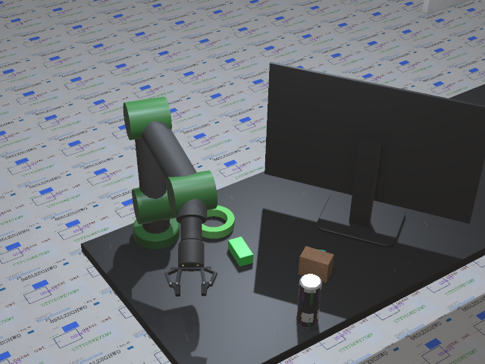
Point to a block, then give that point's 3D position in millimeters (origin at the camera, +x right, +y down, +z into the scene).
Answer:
(240, 251), at (-5, 180, 2301)

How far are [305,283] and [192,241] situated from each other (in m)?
0.281

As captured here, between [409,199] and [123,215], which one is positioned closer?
[409,199]

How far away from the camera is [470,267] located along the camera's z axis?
338.5 cm

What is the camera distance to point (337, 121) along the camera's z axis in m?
2.293

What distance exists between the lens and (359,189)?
2.357 m

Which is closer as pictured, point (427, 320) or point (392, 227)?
point (392, 227)

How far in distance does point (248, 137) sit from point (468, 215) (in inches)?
72.94

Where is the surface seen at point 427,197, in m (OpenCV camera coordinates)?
(0.485, 0.041, 2.327)

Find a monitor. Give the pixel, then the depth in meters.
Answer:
(373, 150), 2.272 meters

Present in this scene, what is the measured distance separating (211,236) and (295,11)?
2950 millimetres

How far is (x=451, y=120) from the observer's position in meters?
2.172

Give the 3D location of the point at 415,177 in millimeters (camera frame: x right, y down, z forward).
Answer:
(450, -11, 2304)

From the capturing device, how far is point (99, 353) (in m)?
3.000

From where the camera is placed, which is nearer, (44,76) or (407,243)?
(407,243)

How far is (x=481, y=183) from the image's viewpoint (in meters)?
2.610

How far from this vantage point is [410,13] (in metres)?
5.098

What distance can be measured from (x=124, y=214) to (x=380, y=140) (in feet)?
5.160

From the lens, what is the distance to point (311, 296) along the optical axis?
2064 millimetres
